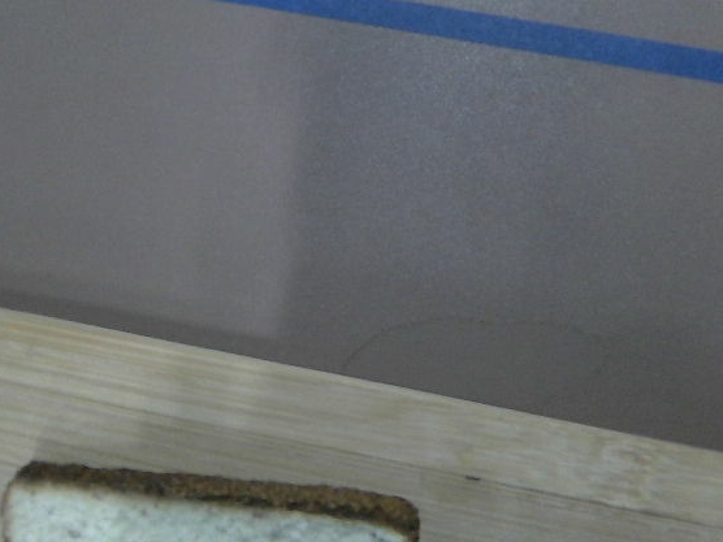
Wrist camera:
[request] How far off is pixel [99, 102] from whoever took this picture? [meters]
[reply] 0.201m.
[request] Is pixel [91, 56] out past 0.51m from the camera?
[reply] No.
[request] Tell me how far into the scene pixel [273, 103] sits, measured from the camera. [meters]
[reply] 0.199m.
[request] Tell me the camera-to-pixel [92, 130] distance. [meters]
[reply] 0.200m.
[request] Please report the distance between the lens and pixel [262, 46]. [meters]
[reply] 0.202m.
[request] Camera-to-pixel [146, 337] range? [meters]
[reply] 0.176m.
